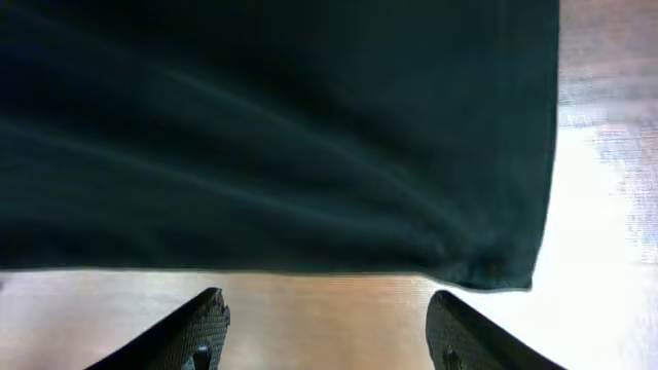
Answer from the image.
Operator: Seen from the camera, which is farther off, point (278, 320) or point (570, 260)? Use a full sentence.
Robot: Between point (278, 320) and point (570, 260), the greater distance from the camera belongs to point (278, 320).
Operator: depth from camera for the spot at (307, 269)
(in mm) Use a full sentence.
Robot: The z-distance from the camera to the spot at (307, 269) is 194 millimetres.
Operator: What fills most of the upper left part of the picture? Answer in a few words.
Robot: Dark cloth
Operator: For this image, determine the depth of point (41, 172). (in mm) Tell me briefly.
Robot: The camera's distance to point (41, 172) comes out to 185 millimetres.
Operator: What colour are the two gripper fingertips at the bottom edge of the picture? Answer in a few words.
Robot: Black
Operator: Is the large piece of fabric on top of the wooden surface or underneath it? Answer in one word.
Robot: On
